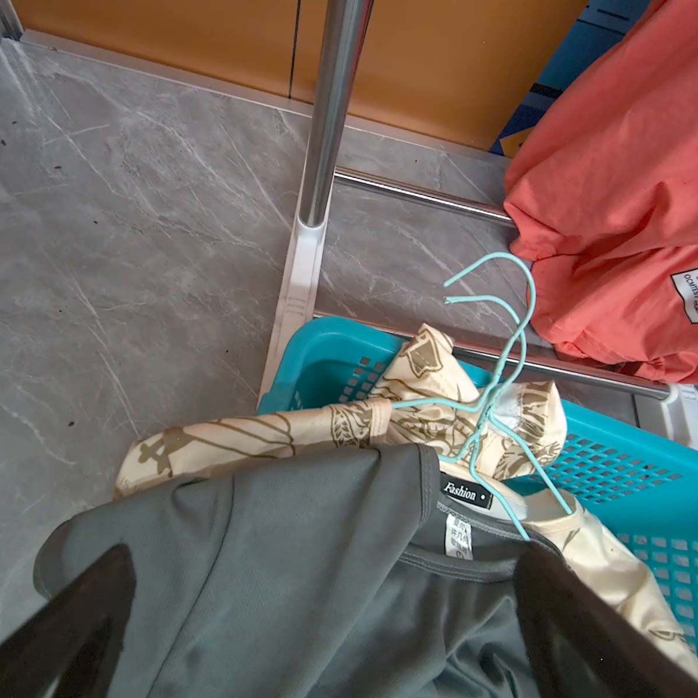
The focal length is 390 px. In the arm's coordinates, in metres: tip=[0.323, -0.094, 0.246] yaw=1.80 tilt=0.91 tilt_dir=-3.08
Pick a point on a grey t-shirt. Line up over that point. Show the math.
Grey t-shirt: at (295, 574)
Spot straight below the gripper: (281, 546)
Offset right in the picture ≈ 0.008 m
Offset up in the picture ≈ -0.012 m
Picture right, in the arm's axes = (cos(yaw), sin(yaw)) = (cos(1.80), sin(1.80)) = (-0.227, 0.974)
Picture up, in the arm's axes = (-sin(yaw), cos(yaw)) = (-0.974, -0.227)
Move = offset right × picture right + offset up × picture up = 0.008 × (-0.227, 0.974) + (-0.012) × (-0.974, -0.227) = (0.010, 0.011) m
New position = tip + move = (0.323, -0.094) + (0.010, 0.011) = (0.333, -0.083) m
Distance to move = √(0.010² + 0.011²) = 0.015 m
Lined up to begin with (within 0.02 m)? 0.015 < 0.02, so yes
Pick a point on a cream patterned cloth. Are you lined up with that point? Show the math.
Cream patterned cloth: at (435, 374)
Spot straight below the gripper: (281, 546)
Offset right in the picture ≈ 0.092 m
Offset up in the picture ≈ 0.090 m
Picture right, in the arm's axes = (cos(yaw), sin(yaw)) = (cos(1.80), sin(1.80)) = (-0.227, 0.974)
Picture up, in the arm's axes = (-sin(yaw), cos(yaw)) = (-0.974, -0.227)
Move = offset right × picture right + offset up × picture up = 0.092 × (-0.227, 0.974) + 0.090 × (-0.974, -0.227) = (-0.109, 0.069) m
New position = tip + move = (0.323, -0.094) + (-0.109, 0.069) = (0.214, -0.025) m
Distance to move = √((-0.109)² + 0.069²) = 0.129 m
Lined up (within 0.02 m)? 0.129 ≥ 0.02, so no
